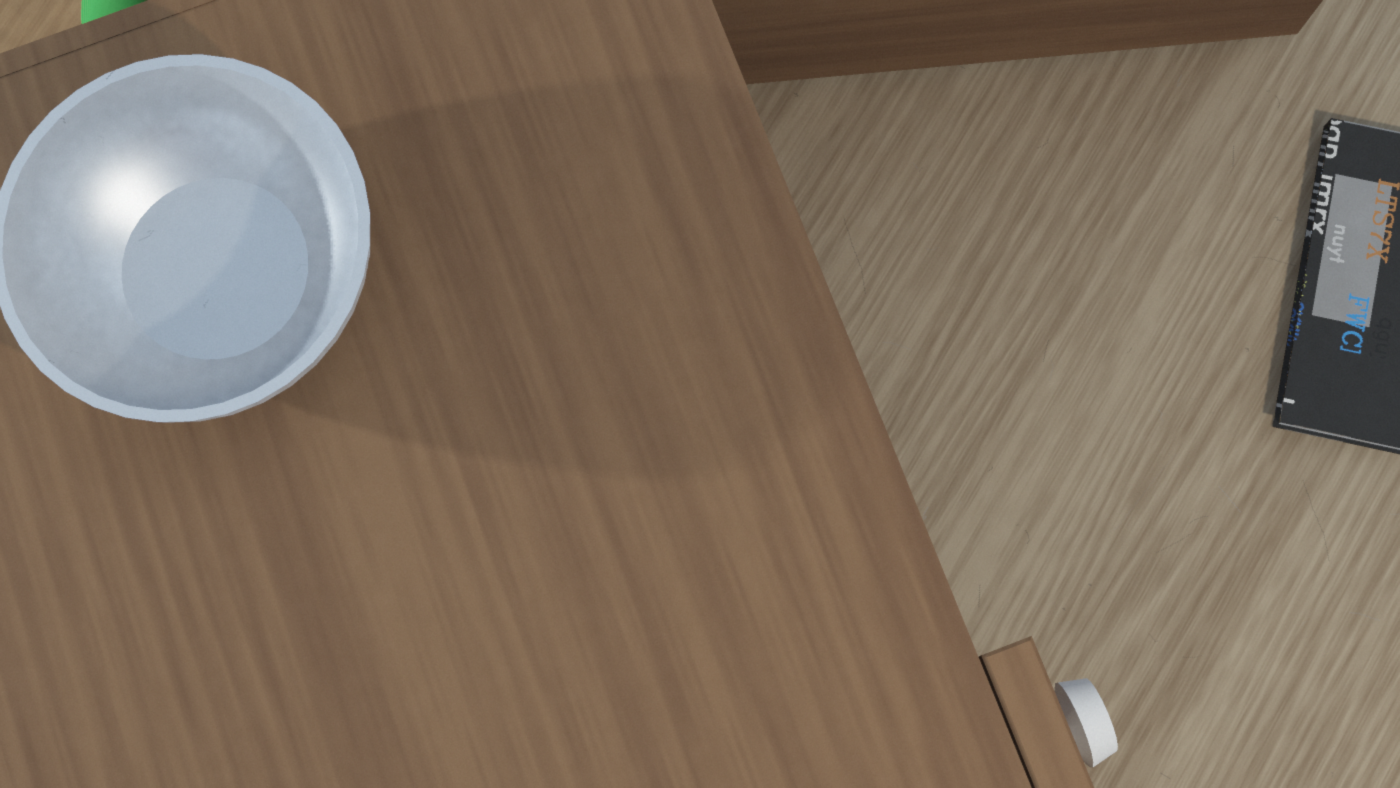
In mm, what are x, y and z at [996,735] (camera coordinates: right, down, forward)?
(76, 87, 478)

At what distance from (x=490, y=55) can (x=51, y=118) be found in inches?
4.59

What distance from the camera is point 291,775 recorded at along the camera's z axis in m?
0.480

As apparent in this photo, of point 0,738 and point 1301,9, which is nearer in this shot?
point 0,738

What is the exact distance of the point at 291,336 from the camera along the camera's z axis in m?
0.495

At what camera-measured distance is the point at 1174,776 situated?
679mm

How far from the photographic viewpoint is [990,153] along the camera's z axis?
0.726m

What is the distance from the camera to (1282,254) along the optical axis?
2.348 ft

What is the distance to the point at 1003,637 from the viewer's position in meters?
0.690

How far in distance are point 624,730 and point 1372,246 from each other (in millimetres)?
380

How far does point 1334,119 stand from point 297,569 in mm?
440

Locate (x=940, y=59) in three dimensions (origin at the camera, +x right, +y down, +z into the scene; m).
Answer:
(0.093, -0.129, 0.722)

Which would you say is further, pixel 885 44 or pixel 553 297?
pixel 885 44

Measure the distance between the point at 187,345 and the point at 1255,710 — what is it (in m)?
0.406

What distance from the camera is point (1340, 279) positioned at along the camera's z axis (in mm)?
702

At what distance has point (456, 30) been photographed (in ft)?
1.701

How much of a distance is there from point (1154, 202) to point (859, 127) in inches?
4.60

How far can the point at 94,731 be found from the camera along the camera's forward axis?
1.585 feet

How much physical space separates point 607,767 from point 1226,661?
11.80 inches

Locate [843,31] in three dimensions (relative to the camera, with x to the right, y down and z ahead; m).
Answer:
(0.052, -0.132, 0.686)
